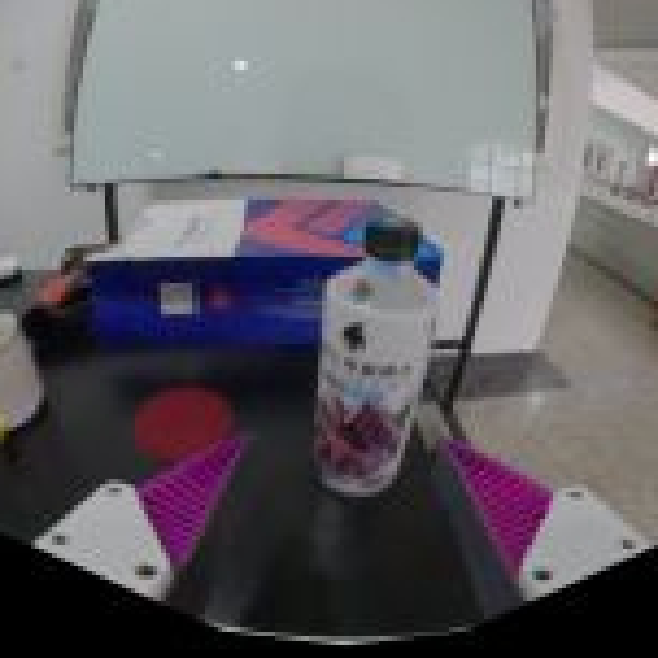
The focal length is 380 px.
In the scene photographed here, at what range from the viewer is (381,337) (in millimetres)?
198

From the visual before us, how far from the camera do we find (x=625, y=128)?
292.7 cm

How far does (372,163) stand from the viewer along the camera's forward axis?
0.79 metres

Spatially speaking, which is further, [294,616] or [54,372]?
[54,372]

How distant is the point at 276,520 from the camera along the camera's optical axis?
0.24 meters

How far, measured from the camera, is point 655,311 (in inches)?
103.43

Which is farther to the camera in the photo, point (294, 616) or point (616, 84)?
point (616, 84)

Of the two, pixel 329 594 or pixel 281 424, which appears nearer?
pixel 329 594

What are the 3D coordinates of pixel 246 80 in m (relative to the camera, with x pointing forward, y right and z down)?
(0.712, -0.194, -0.554)

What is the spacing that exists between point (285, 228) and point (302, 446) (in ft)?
1.02

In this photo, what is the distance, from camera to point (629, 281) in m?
3.10

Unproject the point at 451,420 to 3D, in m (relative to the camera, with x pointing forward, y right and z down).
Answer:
(1.373, 0.459, 0.354)

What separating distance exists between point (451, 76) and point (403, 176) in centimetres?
29.7

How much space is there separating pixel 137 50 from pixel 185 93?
0.641 ft

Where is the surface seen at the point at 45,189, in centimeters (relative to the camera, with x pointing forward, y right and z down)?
(111.8, -114.3, -52.2)

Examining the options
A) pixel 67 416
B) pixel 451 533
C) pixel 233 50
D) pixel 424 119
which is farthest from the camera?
pixel 424 119

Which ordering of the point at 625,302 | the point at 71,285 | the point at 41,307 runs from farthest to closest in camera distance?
the point at 625,302
the point at 71,285
the point at 41,307

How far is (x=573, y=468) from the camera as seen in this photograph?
3.933ft

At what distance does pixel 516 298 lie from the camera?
1.60m

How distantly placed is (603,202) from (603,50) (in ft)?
6.18

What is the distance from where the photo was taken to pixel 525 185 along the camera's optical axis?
89.3 centimetres

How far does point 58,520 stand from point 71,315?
0.27 meters

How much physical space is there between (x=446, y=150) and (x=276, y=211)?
1.688 ft
